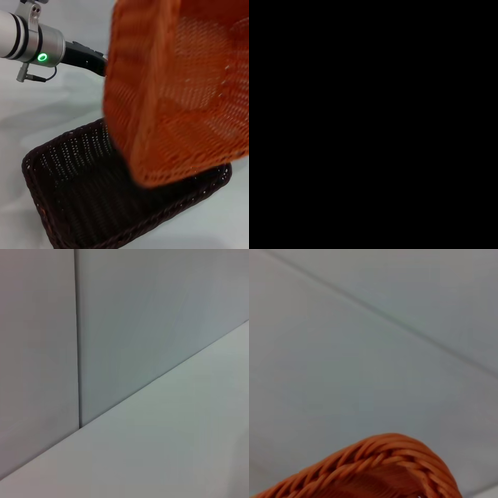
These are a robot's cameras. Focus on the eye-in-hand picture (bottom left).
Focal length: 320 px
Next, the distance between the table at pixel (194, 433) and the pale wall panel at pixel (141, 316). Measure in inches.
6.3 in
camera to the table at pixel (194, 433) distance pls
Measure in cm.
40.5 cm
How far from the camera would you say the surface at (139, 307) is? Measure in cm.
36.9 cm
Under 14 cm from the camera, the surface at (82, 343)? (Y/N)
N
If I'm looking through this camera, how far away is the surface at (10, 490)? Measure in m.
0.331 m
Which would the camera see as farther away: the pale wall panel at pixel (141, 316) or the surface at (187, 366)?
the surface at (187, 366)
